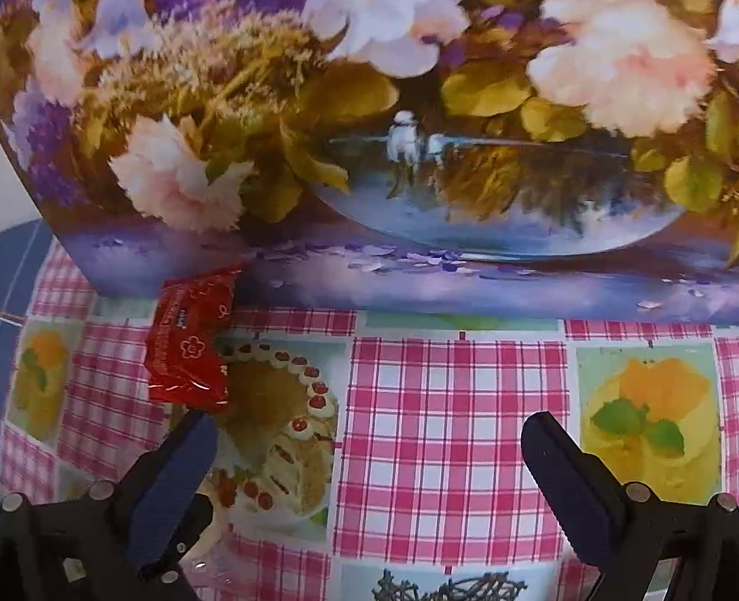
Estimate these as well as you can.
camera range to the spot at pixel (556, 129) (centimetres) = 11.5
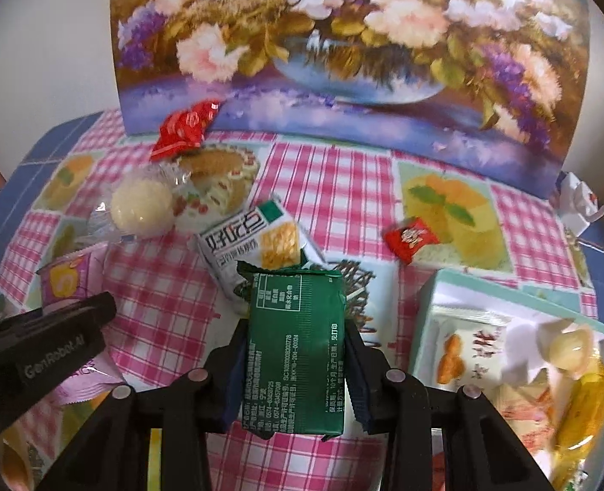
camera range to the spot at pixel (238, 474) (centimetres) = 11.1
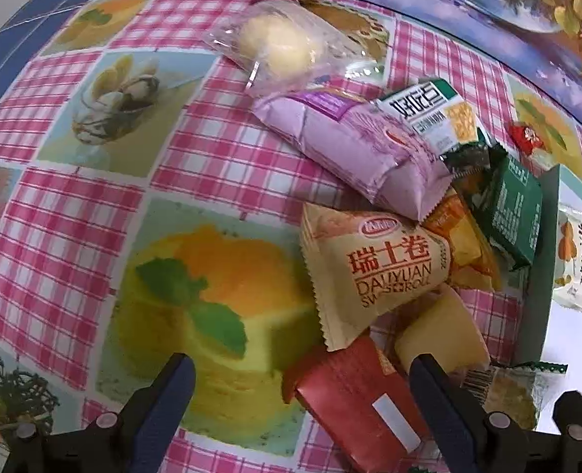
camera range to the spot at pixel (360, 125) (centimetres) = 13.2
